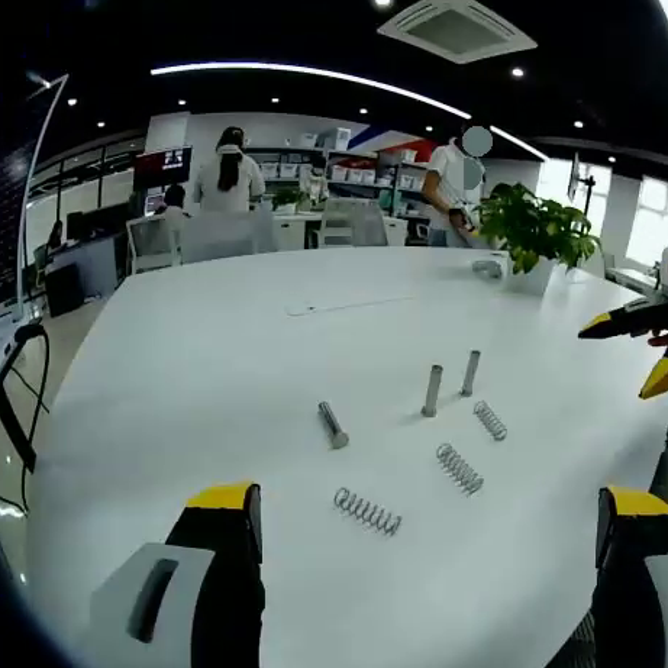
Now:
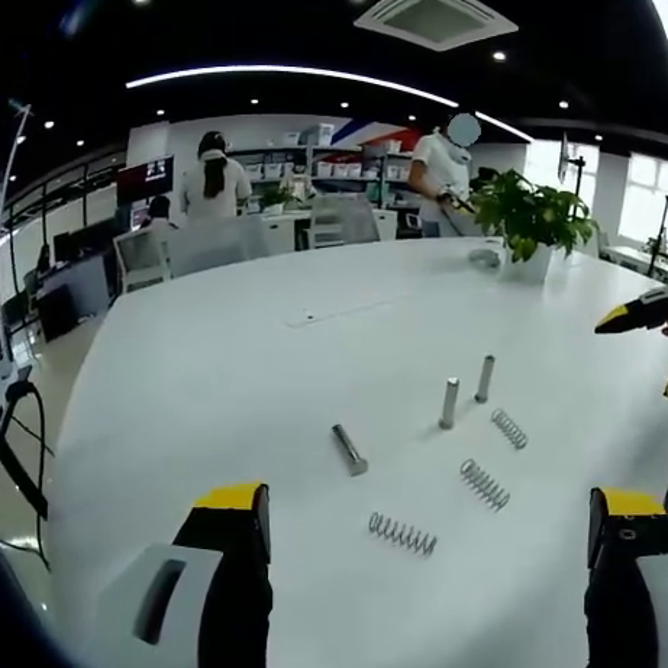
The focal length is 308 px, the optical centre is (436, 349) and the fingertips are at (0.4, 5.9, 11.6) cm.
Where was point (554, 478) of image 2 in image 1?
[533, 471]
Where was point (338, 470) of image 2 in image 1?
[319, 442]
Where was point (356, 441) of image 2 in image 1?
[339, 418]
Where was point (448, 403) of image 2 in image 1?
[431, 390]
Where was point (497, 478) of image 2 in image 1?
[472, 464]
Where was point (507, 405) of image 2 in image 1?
[490, 399]
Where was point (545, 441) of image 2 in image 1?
[526, 436]
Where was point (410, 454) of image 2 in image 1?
[391, 434]
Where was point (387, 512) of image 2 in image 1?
[355, 488]
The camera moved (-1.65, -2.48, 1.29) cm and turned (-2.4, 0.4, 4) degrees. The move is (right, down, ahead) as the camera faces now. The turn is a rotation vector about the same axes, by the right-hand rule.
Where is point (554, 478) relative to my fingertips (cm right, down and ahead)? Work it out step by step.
In image 1: (533, 471)
Lens distortion: too large to triangulate
Estimated depth ≈ 26.3 cm
Right of the camera ≈ 11.4 cm
Down from the camera ≈ 12.5 cm
Offset = (right, down, depth) − fingertips = (11.4, 12.5, 26.3) − (0.4, 5.9, 11.6) = (11.0, 6.6, 14.7) cm
Between the fingers? no
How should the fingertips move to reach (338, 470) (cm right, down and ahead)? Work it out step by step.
In image 1: (319, 442)
Lens distortion: noticeable, but triangulation still works here
Corrected for the turn = (319, 442) rotated by (2.4, -0.4, -4) degrees = (324, 436)
Shift in y = 436 − 470 = -34 px
Pixels from centre = 436 − 349 = 87 px
Depth = (focal length × move down − pixels from centre × move ahead) / shift = (308 × (-2.48) − 87 × 1.29) / (-34) = (-763.84 − 112.23) / (-34) = -876.07 / (-34) = 25.8 cm
Right of the camera ≈ -9.0 cm
Down from the camera ≈ 11.1 cm
Offset = (right, down, depth) − fingertips = (-9.0, 11.1, 25.8) − (0.4, 5.9, 11.6) = (-9.4, 5.2, 14.2) cm
Between the fingers? no
